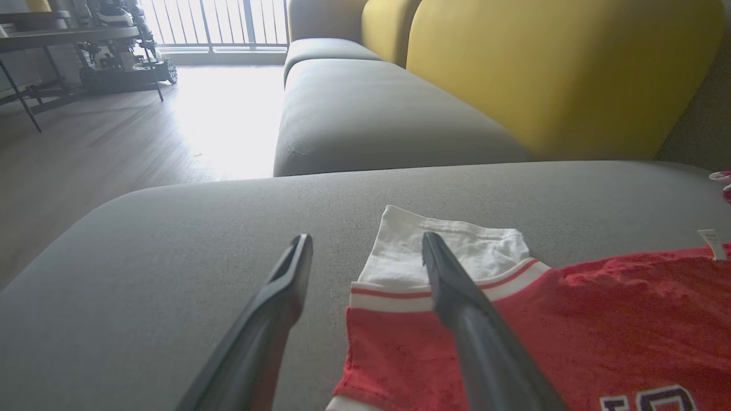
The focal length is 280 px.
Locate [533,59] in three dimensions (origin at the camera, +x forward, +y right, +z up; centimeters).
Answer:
(64.7, 39.9, 37.7)

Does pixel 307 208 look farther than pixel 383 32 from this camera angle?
No

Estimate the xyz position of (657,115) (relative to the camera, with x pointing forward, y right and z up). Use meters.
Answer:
(0.577, 0.639, 0.226)

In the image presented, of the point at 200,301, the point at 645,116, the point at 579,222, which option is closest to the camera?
the point at 200,301

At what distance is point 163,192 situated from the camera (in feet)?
1.200

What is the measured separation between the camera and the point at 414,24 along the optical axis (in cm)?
132.6

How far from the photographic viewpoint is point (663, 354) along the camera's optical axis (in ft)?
0.590

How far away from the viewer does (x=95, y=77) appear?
80.00 inches

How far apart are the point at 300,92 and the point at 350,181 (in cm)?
60.4

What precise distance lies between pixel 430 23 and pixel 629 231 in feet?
4.012

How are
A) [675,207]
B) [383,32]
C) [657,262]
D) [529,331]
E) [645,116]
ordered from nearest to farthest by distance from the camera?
[529,331], [657,262], [675,207], [645,116], [383,32]

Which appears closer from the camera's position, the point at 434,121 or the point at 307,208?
the point at 307,208

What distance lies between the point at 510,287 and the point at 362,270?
11.8cm

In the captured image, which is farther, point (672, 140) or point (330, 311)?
point (672, 140)

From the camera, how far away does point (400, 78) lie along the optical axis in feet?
3.387

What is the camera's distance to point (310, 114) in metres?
0.670

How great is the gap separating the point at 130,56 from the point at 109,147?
143.6cm

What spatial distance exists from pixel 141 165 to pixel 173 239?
1.228m

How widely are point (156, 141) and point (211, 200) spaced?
1.420 meters

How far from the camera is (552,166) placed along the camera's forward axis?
44.9cm

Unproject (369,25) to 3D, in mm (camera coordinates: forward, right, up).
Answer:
(2089, 28, 1463)

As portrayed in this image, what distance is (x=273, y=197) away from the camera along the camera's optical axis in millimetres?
344

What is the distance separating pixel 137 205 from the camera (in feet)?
1.106
